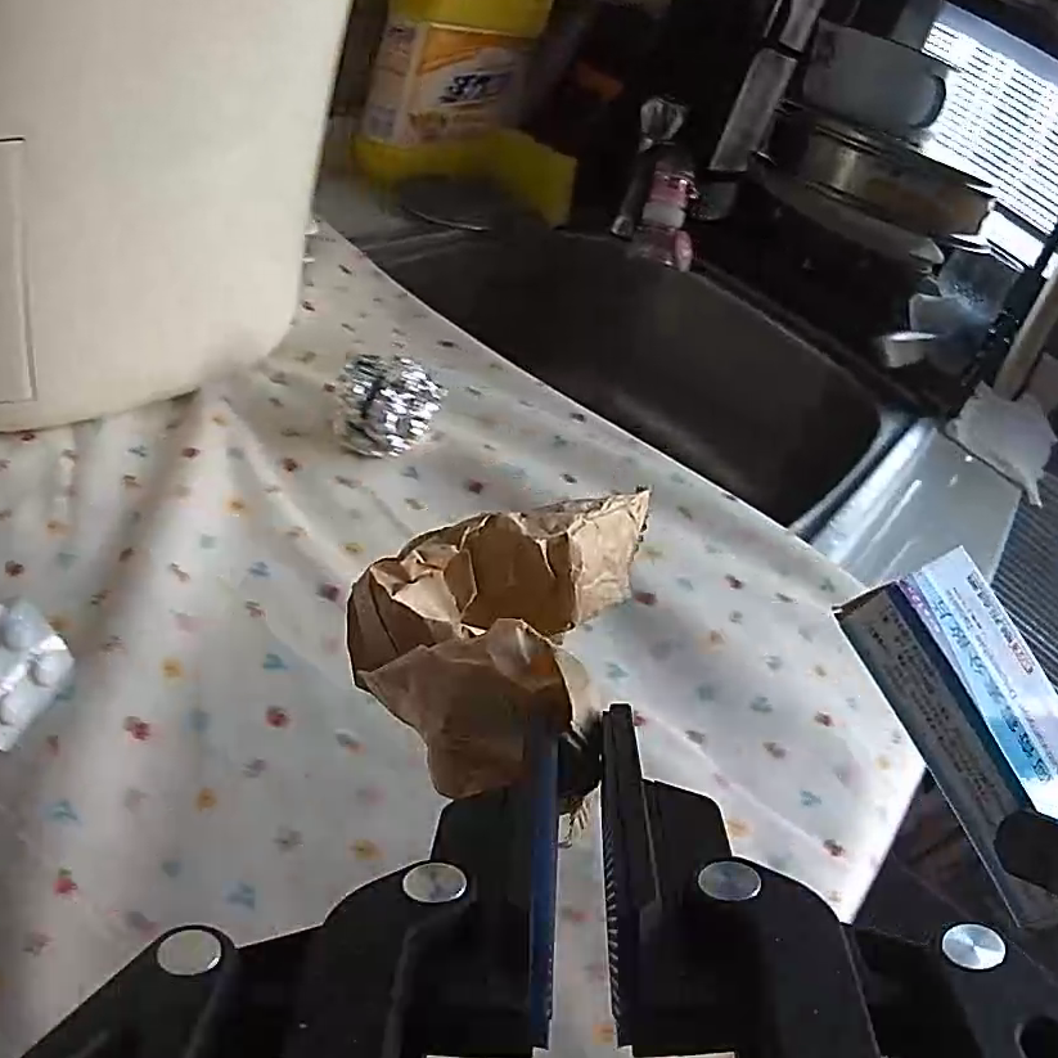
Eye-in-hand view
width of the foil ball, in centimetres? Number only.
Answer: 4.2
